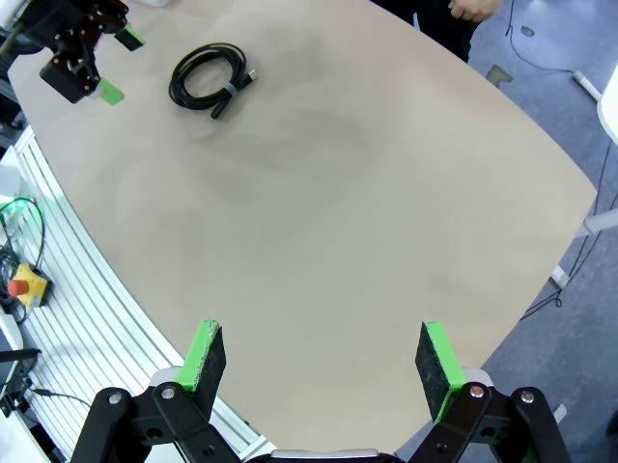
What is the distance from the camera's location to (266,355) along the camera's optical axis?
1.423 feet

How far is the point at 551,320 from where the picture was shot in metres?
1.195

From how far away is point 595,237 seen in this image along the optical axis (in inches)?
47.56

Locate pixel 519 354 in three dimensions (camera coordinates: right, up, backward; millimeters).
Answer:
(854, -469, -1198)

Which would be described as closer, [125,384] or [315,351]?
[315,351]

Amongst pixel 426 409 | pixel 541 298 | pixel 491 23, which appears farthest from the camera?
pixel 491 23

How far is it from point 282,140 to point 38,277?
2.064ft

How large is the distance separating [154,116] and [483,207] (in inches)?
20.18

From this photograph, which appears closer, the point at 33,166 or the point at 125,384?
the point at 125,384

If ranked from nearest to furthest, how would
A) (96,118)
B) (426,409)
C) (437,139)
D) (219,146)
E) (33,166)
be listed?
(426,409)
(437,139)
(219,146)
(96,118)
(33,166)

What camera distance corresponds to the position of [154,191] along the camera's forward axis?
19.03 inches

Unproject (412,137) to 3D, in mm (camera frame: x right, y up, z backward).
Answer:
(140, 140, -453)

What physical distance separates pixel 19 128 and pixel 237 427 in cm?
207.8

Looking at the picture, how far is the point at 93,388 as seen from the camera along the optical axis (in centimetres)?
60.6

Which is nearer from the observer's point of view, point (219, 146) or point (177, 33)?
point (219, 146)

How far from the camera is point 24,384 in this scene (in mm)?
577

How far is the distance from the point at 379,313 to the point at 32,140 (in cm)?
98.0

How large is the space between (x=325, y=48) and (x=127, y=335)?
63.2 cm

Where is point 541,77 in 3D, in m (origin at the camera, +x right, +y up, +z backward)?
(1.150, 0.809, -1.343)

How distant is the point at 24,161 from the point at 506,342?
1.770 meters

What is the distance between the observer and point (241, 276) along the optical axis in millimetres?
451

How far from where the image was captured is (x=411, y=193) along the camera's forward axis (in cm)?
44.3

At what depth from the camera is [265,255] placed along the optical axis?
452 millimetres
